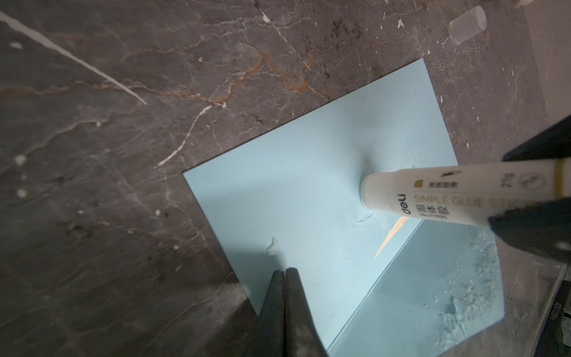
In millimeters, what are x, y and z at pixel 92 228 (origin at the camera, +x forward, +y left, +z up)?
(70, 67, -16)

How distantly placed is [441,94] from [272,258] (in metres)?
0.223

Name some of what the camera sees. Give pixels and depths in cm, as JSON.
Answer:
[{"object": "small white crumb", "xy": [271, 247], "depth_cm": 9.9}, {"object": "letter", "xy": [390, 237], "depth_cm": 14.0}, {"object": "smooth white cylindrical glue stick", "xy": [434, 198], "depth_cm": 9.2}]

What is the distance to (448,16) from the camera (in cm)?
22.4

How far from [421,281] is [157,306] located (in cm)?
16.6

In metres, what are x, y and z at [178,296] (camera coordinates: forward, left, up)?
(0.080, 0.042, -0.043)

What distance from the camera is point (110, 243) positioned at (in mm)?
72

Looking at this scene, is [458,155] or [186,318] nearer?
[186,318]

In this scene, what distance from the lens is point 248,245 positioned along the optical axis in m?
0.094

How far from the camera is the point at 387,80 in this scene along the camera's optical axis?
0.506ft

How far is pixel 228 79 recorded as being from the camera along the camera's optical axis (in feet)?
0.313

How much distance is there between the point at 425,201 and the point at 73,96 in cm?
14.8

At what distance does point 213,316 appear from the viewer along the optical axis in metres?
0.086

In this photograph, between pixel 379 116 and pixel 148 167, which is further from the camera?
pixel 379 116

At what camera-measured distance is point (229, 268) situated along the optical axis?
90mm

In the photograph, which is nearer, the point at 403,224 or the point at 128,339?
the point at 128,339

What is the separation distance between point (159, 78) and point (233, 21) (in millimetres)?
47

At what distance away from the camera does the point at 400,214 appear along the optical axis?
0.370ft
